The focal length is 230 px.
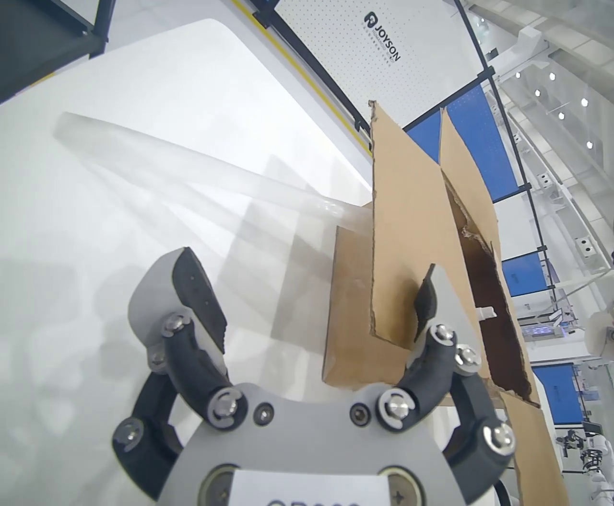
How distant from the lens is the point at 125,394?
141mm

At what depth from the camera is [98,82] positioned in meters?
0.182

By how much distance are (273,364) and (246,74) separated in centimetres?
39.7

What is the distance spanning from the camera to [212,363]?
0.074m

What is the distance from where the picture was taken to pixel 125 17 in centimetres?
89.8

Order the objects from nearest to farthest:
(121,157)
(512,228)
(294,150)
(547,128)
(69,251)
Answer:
(69,251) < (121,157) < (294,150) < (512,228) < (547,128)

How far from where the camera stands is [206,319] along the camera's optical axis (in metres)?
0.091

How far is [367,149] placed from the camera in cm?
233.8

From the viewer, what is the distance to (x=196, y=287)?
0.098 meters

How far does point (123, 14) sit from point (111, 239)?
1.455m

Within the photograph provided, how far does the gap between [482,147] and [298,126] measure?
2668mm

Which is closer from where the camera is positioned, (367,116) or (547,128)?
(367,116)

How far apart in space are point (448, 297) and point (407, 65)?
8.015 ft

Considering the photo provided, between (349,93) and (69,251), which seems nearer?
(69,251)

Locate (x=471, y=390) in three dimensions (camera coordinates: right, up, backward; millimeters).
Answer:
(52, -45, -72)

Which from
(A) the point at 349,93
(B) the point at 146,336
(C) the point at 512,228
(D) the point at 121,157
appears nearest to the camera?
(B) the point at 146,336

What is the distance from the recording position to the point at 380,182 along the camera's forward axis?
0.513ft

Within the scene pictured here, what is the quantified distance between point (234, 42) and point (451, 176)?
37.3 centimetres

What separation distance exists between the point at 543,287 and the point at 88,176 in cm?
470.1

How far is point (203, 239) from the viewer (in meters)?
0.211

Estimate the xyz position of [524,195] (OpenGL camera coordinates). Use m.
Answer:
(2.491, 0.681, -2.566)

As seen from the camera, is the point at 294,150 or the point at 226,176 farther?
the point at 294,150

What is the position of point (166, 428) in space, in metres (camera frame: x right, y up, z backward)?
(-0.047, -0.056, -0.070)
